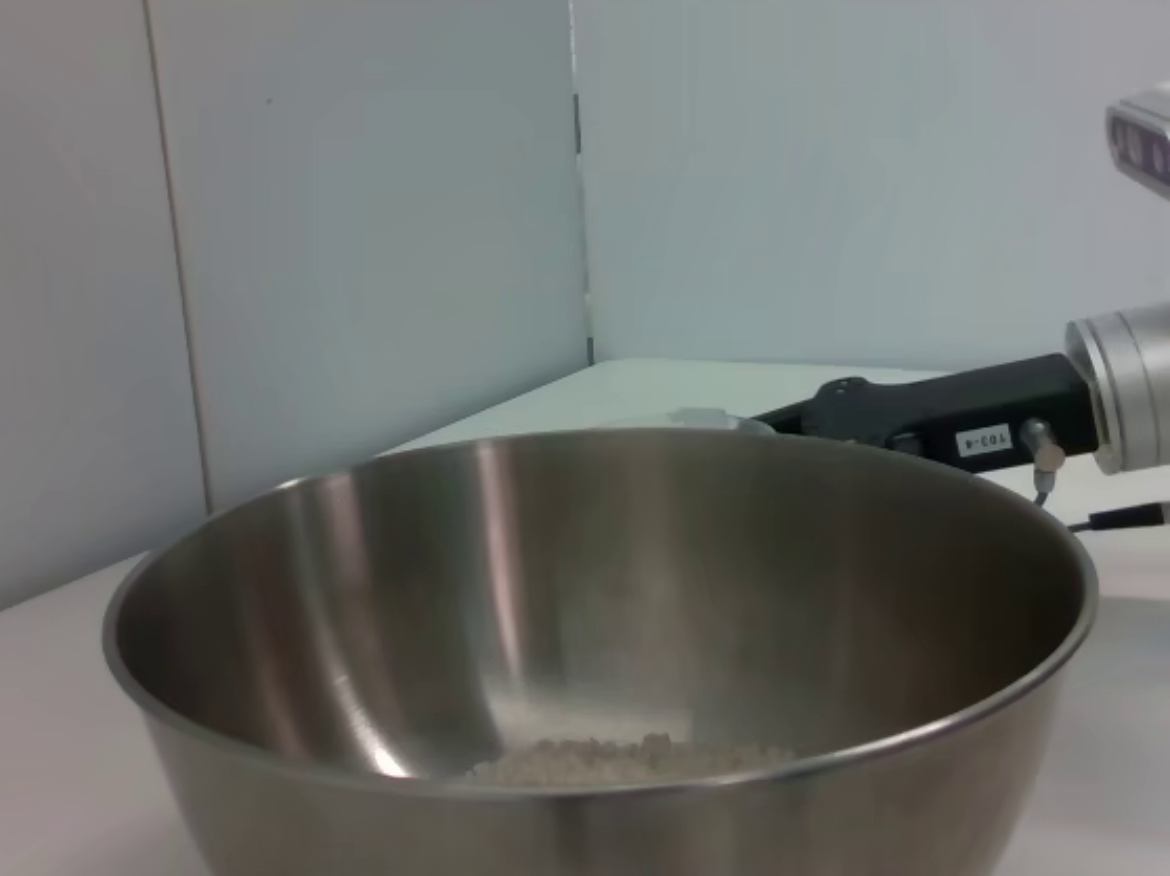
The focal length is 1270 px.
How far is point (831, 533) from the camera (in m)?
0.37
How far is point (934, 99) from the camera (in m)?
0.83
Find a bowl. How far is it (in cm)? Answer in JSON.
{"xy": [384, 625], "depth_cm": 37.9}
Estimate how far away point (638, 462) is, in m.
0.41
